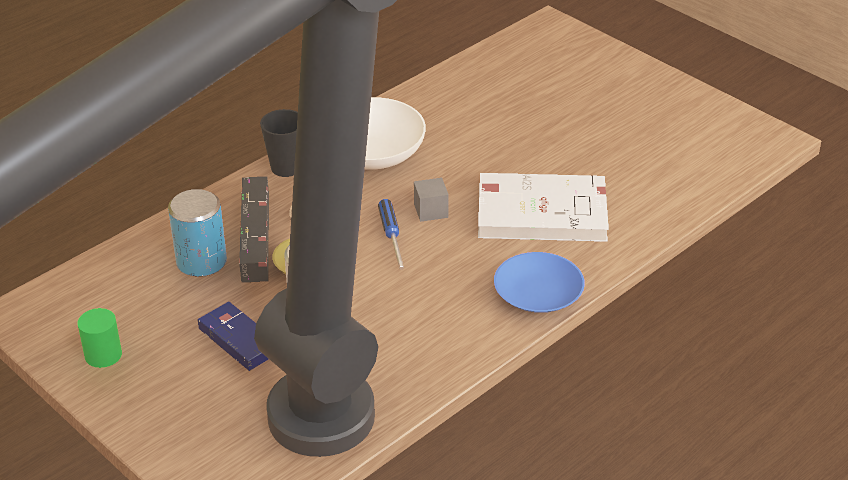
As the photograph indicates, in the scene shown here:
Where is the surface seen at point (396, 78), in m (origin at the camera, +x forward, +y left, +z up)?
(4.247, 0.079, 0.467)

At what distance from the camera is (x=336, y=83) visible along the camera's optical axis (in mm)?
1580

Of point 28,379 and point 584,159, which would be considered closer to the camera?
point 28,379

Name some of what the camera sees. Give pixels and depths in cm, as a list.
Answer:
- cup (280,140): 226.2 cm
- box (233,334): 201.1 cm

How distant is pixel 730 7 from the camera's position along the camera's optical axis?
4367mm

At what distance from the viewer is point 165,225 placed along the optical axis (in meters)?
2.227

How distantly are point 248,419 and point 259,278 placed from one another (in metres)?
0.272

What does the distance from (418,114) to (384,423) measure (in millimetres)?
637

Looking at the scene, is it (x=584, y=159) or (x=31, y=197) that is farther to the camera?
(x=584, y=159)

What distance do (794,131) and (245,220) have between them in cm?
91.3

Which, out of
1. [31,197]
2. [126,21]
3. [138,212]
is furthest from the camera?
[126,21]

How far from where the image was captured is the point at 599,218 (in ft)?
7.204

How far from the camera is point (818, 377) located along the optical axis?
3.298 meters

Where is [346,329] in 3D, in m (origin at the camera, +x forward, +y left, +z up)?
(1.771, 0.093, -0.108)

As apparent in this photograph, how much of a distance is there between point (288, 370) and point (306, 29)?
1.479 feet

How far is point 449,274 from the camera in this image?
2.135 metres

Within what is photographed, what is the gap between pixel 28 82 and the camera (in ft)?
13.917

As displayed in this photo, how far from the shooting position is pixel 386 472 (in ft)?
10.134
